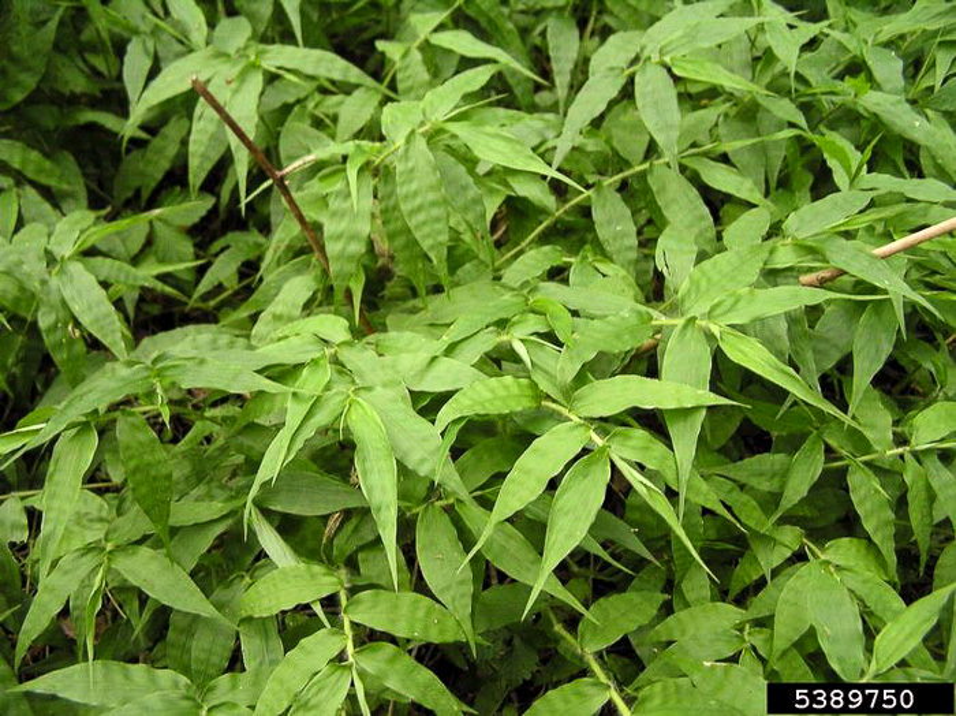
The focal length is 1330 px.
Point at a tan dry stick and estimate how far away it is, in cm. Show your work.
Pixel: (280, 186)
Edge pixels: (195, 77), (373, 331)
Size in the image = sqrt((373 - 195)^2 + (331 - 77)^2) = 310 px
Physical size: about 13.7 cm
Distance from the camera = focal length * physical size / size in the image = 1330 * 13.7 / 310 = 58.8 cm
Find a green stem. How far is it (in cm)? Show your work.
Pixel: (590, 664)
Edge pixels: (545, 607), (630, 715)
Size in the image = sqrt((630 - 545)^2 + (715 - 607)^2) = 137 px
Physical size: about 5.4 cm
Distance from the camera = focal length * physical size / size in the image = 1330 * 5.4 / 137 = 52.4 cm
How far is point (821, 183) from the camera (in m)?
0.659
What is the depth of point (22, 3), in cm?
70.4
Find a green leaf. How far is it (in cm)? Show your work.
Pixel: (691, 375)
Edge pixels: (680, 514), (691, 273)
Size in the image = sqrt((691 - 680)^2 + (514 - 273)^2) = 241 px
Physical size: about 8.9 cm
Distance from the camera = focal length * physical size / size in the image = 1330 * 8.9 / 241 = 49.1 cm
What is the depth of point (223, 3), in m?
0.762
